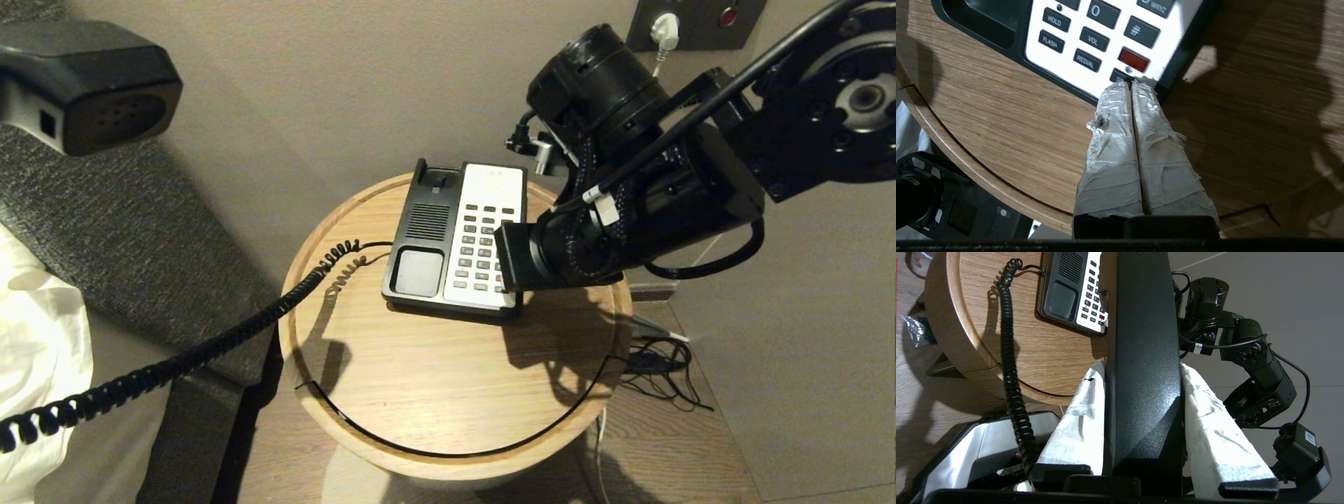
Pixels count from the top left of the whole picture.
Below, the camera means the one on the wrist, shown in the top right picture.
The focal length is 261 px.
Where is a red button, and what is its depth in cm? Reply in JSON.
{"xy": [1133, 59], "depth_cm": 12.3}
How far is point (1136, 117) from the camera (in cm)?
10.1
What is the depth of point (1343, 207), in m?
0.146
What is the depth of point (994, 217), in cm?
45.6
